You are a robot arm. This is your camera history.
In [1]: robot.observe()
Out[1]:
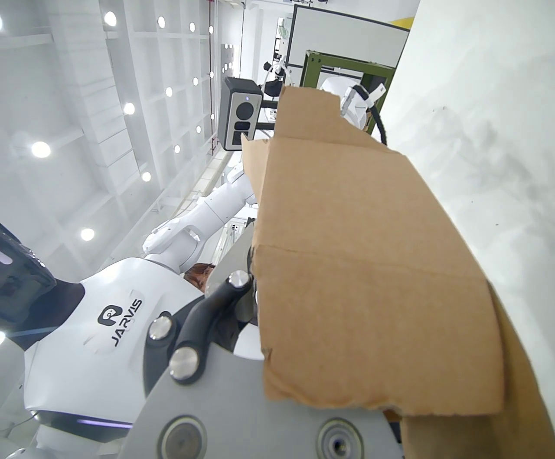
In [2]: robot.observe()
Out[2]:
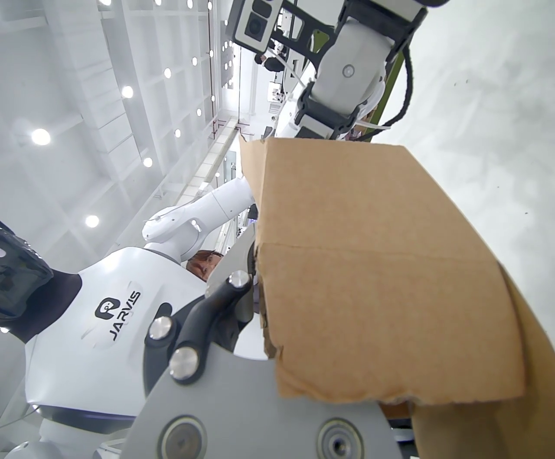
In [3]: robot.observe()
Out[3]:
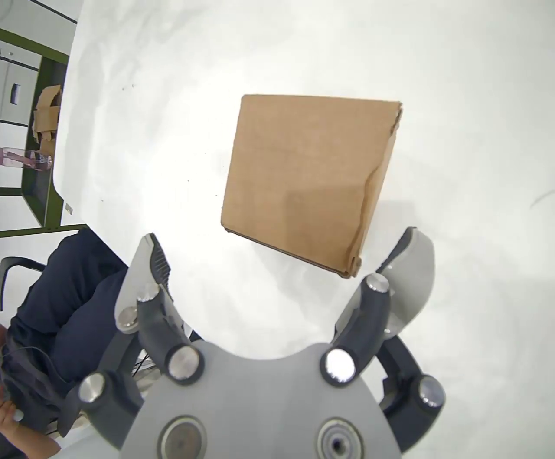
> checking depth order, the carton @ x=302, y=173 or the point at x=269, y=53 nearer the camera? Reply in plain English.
The closer one is the carton @ x=302, y=173.
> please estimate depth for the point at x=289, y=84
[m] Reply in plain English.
Approximately 0.18 m.
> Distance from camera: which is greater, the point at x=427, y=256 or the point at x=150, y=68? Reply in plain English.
The point at x=150, y=68 is the more distant one.
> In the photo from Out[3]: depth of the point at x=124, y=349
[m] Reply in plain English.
0.07 m, roughly.
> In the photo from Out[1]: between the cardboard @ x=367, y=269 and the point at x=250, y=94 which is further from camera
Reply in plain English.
That would be the point at x=250, y=94.
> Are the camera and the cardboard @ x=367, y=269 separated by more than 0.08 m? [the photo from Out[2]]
No
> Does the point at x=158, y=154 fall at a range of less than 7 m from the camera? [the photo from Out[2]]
Yes
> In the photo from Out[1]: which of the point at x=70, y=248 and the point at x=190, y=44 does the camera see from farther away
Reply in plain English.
Looks like the point at x=190, y=44.
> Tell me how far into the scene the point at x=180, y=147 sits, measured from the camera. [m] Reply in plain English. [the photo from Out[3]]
Approximately 0.24 m.
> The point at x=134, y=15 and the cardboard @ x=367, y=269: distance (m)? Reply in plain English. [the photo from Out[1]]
Roughly 6.44 m in a straight line.
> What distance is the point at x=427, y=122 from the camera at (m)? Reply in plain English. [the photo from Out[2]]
That's 0.32 m.
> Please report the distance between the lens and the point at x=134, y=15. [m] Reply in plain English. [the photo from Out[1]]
3.92 m or so.
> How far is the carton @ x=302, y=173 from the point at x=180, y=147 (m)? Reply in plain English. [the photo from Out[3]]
Best guess: 0.19 m.
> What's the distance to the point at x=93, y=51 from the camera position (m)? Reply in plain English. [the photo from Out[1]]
Somewhere near 3.45 m.
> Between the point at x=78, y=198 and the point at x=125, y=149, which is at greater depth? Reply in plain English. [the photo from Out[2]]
The point at x=125, y=149, by depth.
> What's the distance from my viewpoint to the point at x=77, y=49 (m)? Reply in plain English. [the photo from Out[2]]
Somewhere near 3.18 m.
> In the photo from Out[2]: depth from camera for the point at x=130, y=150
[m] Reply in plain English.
Roughly 4.58 m.
